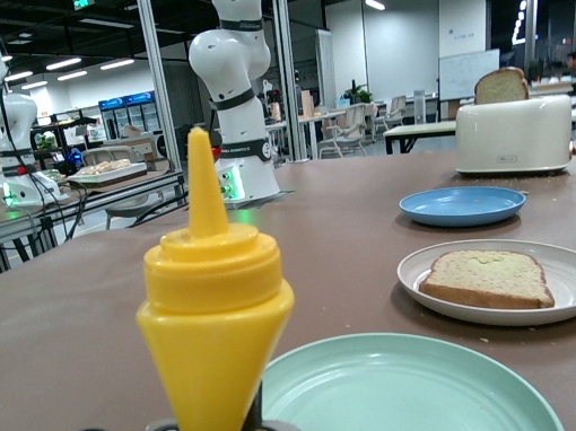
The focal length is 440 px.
check: width of the white toaster < 40 centimetres? True or false?
Answer: true
Need depth of the yellow squeeze bottle from the camera. Measure in centimetres.
Answer: 9.9 centimetres
How far is the mint-green plate from where the picture was taken, in centimetres?
Answer: 29.8 centimetres
